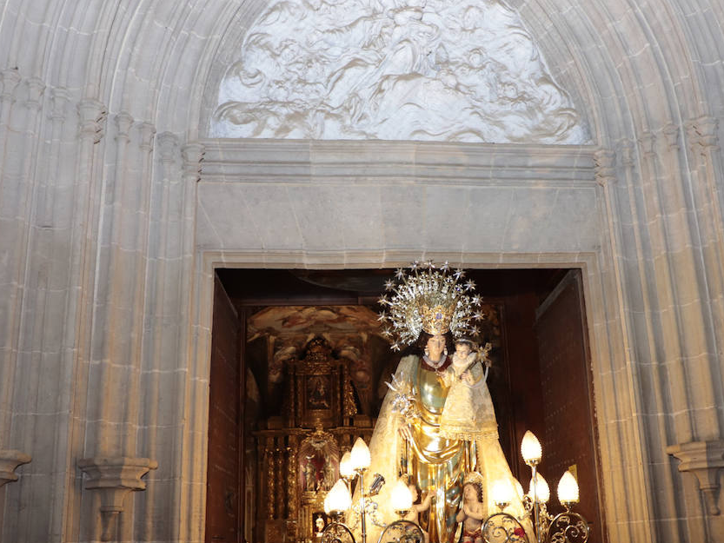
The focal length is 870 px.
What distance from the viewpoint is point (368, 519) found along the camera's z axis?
7.05m

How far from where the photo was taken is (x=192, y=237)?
710 centimetres

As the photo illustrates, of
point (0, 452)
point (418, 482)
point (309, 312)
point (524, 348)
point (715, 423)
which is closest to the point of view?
point (0, 452)

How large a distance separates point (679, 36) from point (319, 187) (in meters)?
3.30

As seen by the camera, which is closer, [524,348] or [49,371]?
[49,371]

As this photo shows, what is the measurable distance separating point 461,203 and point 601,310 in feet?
4.99

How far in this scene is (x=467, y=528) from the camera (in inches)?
278

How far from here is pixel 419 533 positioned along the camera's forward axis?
616 centimetres

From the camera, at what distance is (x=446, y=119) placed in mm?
7913

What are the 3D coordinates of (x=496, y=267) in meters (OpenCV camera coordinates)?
(1.18, -0.04, 7.58)

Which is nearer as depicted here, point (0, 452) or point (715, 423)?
point (0, 452)

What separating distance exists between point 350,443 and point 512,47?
690cm

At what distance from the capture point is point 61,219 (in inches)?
246

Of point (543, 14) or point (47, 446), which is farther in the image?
point (543, 14)

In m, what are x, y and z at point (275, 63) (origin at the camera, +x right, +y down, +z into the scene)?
(-0.77, -1.86, 8.01)

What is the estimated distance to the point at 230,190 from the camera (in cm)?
750

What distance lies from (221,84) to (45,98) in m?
1.79

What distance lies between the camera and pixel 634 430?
6.77 m

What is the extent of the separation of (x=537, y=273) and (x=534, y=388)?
1.41m

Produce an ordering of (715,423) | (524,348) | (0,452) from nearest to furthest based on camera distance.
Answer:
(0,452)
(715,423)
(524,348)

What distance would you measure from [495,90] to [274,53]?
2.04 metres

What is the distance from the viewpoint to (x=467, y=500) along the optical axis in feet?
23.4

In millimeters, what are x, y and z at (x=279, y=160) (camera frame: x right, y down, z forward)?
(-697, -944, 7563)
